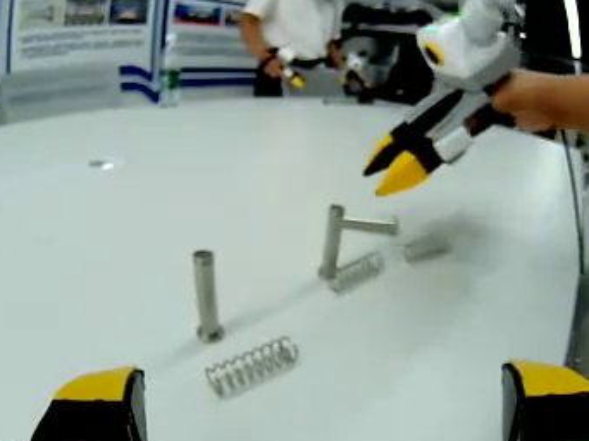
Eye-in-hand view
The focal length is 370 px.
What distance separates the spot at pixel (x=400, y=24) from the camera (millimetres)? approx. 2244 mm
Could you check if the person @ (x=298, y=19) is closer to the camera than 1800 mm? yes
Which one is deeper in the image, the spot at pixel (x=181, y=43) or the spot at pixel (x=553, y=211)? the spot at pixel (x=181, y=43)
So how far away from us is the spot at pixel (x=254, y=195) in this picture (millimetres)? approx. 432 mm
